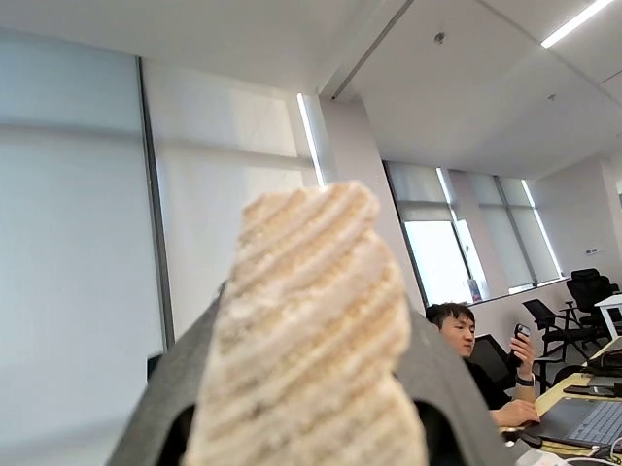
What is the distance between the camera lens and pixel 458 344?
4.046 feet

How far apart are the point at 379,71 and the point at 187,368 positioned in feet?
8.168

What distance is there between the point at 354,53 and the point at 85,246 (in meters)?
1.833

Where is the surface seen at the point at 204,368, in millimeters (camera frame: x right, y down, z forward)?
(-22, 25, 61)

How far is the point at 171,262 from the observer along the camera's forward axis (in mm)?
1521

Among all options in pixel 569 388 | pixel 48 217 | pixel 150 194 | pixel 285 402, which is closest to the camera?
pixel 285 402

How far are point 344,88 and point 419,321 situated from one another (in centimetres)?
233.2

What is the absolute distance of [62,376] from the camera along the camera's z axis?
1184mm

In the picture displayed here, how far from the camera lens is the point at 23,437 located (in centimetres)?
107.1

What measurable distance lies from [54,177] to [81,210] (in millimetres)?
189

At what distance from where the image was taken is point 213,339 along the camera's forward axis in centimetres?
6.4

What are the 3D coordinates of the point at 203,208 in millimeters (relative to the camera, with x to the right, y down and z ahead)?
(-613, -237, 1684)

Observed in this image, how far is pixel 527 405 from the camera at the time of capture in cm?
93.9

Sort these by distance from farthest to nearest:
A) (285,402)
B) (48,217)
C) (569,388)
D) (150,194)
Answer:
(150,194)
(48,217)
(569,388)
(285,402)

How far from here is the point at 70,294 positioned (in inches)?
50.20

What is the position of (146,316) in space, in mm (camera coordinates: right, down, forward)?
(-775, 318, 1391)

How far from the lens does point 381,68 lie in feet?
6.863

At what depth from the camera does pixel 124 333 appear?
1330 mm

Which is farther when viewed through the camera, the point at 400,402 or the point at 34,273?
the point at 34,273

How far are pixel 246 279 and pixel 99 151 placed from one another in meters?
1.835

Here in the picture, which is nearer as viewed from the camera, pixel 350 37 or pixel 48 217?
pixel 48 217

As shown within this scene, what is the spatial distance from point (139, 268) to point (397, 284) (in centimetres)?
161.3

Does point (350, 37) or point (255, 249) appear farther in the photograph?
point (350, 37)
